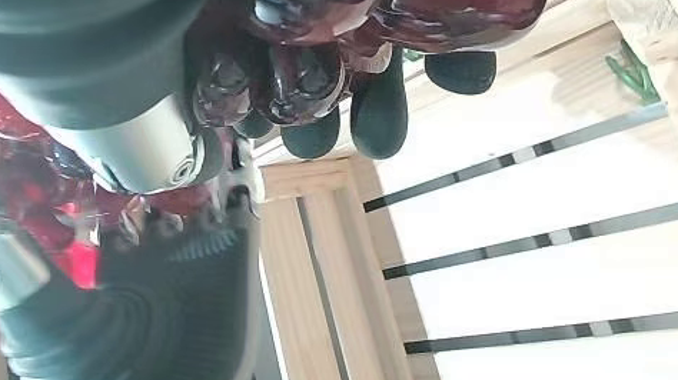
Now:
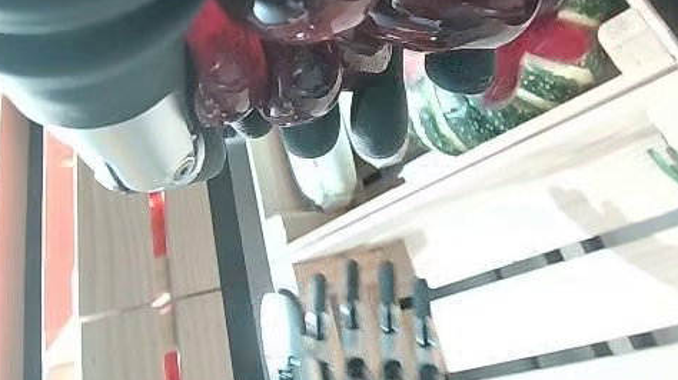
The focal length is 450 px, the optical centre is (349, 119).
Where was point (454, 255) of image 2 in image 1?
[416, 160]
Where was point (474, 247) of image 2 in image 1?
[435, 153]
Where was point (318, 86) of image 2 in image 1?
on the gripper
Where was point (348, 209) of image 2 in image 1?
hidden
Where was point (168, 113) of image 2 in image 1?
on the gripper
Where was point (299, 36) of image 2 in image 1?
on the gripper
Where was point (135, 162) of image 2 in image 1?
on the gripper
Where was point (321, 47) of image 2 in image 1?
on the gripper
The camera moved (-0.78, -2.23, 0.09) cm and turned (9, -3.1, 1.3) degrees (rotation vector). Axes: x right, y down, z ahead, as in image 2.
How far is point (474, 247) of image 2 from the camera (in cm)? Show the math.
In image 1: (435, 153)
Lens distortion: small
Corrected for the turn = (435, 153) rotated by (-9, 3.1, -1.3) degrees = (465, 224)
Shift in y = 224 - 247 = -23 px
Pixels from centre = 224 - 119 = 105 px
Depth = (focal length * move down - pixels from centre * move ahead) / shift = (450 * (-2.23) - 105 * 0.09) / (-23) = (-1003.5 - 9.45) / (-23) = -1012.95 / (-23) = 44.0 cm
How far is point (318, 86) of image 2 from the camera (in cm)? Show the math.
In image 1: it moves with the camera, so can't triangulate
Estimated depth: about 9.2 cm
